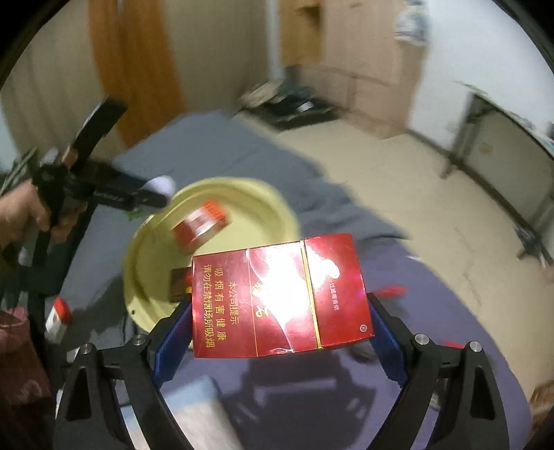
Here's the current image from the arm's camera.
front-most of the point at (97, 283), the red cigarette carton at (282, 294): the red cigarette carton at (282, 294)
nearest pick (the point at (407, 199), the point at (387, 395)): the point at (387, 395)
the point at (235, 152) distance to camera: 66.1 centimetres
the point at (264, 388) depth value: 23.6 centimetres
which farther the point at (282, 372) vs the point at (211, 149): the point at (211, 149)
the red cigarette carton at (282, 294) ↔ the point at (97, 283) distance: 50.1 centimetres
